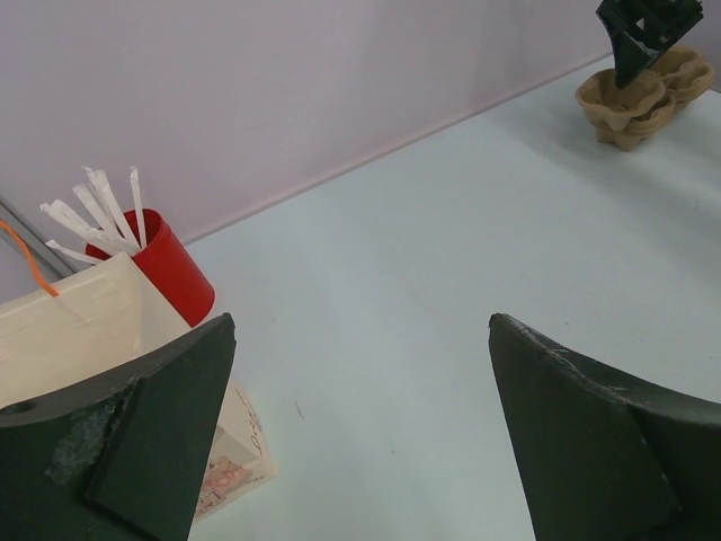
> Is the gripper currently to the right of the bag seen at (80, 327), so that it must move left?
yes
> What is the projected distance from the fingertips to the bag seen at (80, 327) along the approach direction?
12.0 cm
